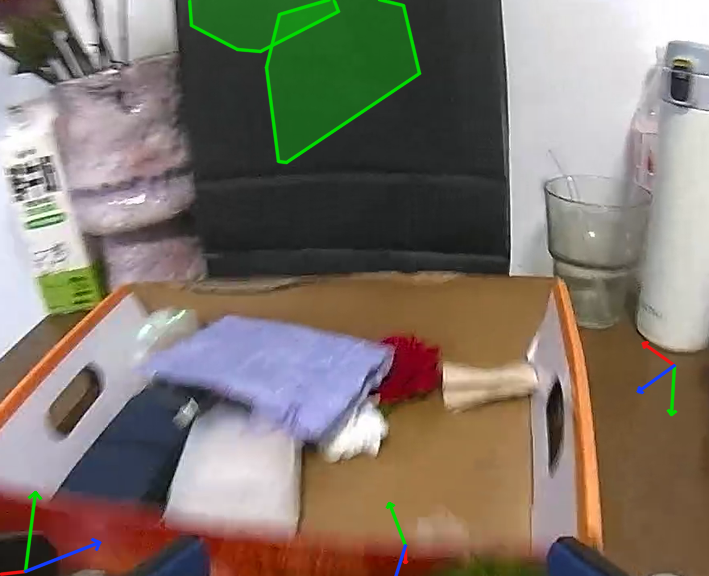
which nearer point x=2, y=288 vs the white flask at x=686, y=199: The white flask at x=686, y=199
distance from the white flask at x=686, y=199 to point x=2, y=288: 81cm
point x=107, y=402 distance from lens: 39cm
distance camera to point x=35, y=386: 34cm
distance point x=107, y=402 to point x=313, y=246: 20cm
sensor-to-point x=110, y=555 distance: 25cm
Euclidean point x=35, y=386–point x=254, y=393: 15cm
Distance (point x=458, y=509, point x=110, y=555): 18cm
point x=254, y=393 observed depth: 33cm
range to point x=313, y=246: 48cm
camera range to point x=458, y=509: 30cm
